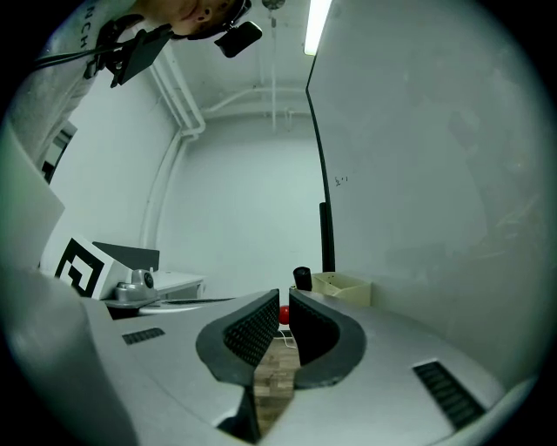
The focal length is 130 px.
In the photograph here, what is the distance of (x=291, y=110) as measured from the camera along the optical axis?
5.820 feet

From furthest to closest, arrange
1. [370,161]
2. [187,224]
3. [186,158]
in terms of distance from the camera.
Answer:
[186,158] → [187,224] → [370,161]

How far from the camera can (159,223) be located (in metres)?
1.469

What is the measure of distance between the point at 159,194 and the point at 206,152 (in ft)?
3.264

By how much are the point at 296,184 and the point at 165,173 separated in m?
1.956

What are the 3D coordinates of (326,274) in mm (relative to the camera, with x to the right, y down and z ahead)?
(101, 112, 258)

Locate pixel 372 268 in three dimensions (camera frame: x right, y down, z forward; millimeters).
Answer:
(133, 67, 159)

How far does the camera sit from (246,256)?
155.3 cm

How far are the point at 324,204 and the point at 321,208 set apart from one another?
0.013 m

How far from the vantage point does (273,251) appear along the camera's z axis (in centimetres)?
156.6

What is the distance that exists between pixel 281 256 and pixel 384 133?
4.998ft

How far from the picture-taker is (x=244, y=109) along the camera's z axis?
1.805 m

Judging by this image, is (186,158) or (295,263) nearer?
(295,263)

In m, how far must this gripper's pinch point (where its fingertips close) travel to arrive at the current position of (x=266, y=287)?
1.556

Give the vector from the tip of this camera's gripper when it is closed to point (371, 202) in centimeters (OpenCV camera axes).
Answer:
(14.2, -8.1, 6.2)

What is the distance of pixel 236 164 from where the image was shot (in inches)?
71.97

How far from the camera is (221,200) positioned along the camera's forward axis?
170.2cm

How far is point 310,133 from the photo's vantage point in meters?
1.960

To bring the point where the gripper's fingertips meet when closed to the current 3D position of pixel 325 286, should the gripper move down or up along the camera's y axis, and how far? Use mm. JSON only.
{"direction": "down", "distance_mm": 49}

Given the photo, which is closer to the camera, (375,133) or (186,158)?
(375,133)

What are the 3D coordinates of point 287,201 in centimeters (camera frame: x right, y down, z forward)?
(11.6, -26.3, 170.1)

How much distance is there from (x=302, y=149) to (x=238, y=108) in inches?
52.42

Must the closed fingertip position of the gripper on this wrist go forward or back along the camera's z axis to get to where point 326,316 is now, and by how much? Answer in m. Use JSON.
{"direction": "back", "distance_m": 0.048}

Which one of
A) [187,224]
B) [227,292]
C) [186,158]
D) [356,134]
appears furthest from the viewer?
[186,158]

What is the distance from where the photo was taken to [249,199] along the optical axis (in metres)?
1.707

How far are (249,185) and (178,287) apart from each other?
1.445 metres
